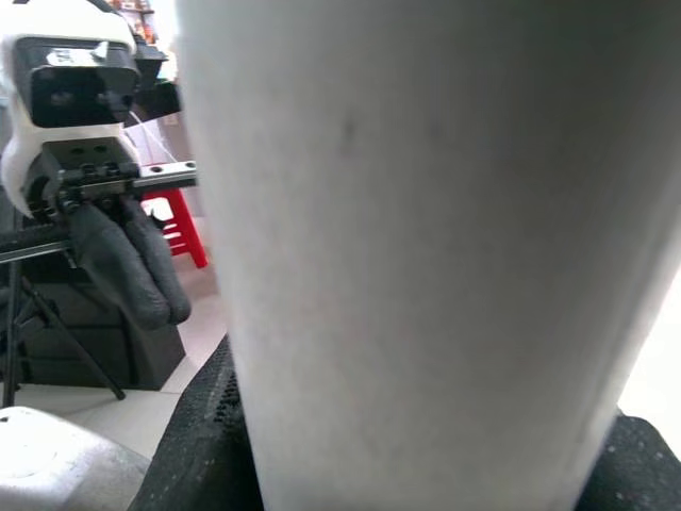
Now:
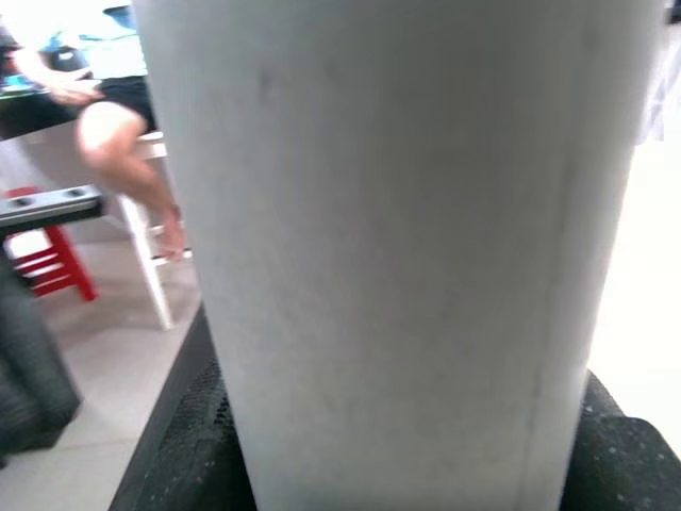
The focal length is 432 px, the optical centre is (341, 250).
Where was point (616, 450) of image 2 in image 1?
on the gripper
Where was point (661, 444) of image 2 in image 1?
on the gripper
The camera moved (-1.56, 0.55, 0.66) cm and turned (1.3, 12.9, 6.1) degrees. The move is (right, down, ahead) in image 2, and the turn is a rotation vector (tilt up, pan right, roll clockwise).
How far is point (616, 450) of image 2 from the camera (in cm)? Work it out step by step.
Same point in image 1: it moves with the camera, so can't triangulate
Depth by eye ≈ 6.0 cm
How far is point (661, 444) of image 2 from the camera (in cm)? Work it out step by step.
Same point in image 1: it moves with the camera, so can't triangulate
Depth by eye ≈ 6.0 cm
